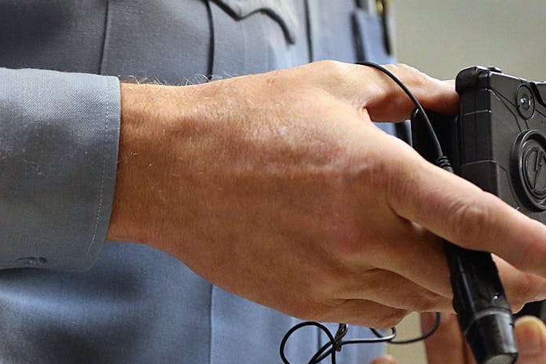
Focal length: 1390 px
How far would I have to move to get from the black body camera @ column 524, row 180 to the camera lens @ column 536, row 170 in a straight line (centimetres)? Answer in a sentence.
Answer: The direct distance between the black body camera @ column 524, row 180 and the camera lens @ column 536, row 170 works out to 1.1 centimetres.
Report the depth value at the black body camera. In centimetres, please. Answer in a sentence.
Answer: Measured from the camera, the black body camera is 44.3 centimetres away.
